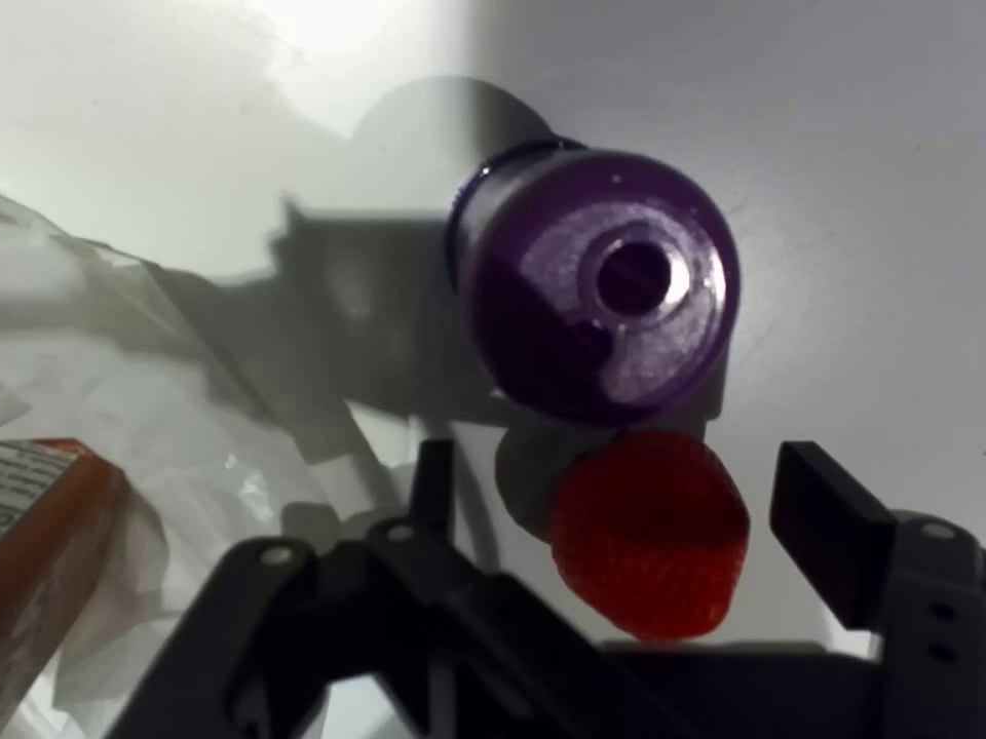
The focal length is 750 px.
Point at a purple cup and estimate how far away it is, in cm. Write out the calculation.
Pixel: (610, 287)
Opposite edges: (559, 418), (617, 152)
Size in pixels = sqrt((617 - 559)^2 + (418 - 152)^2) = 272 px
Actual size: about 4.3 cm
Distance = focal length * actual size / size in pixels = 750 * 4.3 / 272 = 11.9 cm
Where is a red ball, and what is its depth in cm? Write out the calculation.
Pixel: (651, 543)
Opposite edges: (551, 503), (744, 562)
Size in pixels = sqrt((744 - 551)^2 + (562 - 503)^2) = 202 px
Actual size: about 4.3 cm
Distance = focal length * actual size / size in pixels = 750 * 4.3 / 202 = 16.0 cm
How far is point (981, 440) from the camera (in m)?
0.20
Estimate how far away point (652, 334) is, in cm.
11.9
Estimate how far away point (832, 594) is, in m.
0.14
